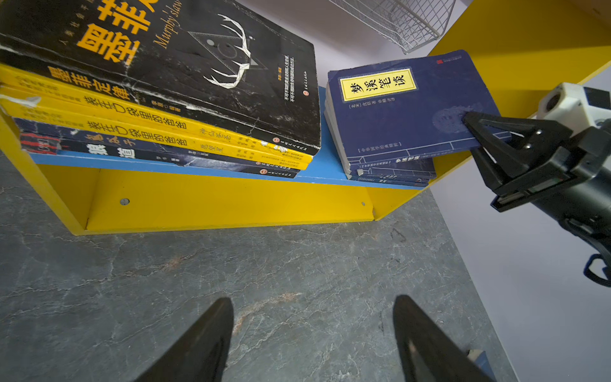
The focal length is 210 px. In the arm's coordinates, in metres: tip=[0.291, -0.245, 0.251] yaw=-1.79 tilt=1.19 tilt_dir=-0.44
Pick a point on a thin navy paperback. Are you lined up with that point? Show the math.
Thin navy paperback: at (406, 106)
Going straight down, the gripper lands at: (214, 350)
Offset right in the picture ≈ 0.131 m
Offset up in the picture ≈ 0.219 m
Picture right, in the arm's axes = (cos(yaw), sin(yaw)) = (cos(-1.79), sin(-1.79)) = (-0.217, -0.976)
Picture up, in the arm's axes = (-sin(yaw), cos(yaw)) = (0.976, -0.217)
Move = offset right × picture right + offset up × picture up = 0.131 × (-0.217, -0.976) + 0.219 × (0.976, -0.217) = (0.185, -0.175) m
Target = tip + move = (0.291, -0.245) + (0.185, -0.175) = (0.476, -0.420) m
Distance to move = √(0.185² + (-0.175)²) = 0.255 m
Lined up (within 0.02 m)? 0.255 ≥ 0.02, so no
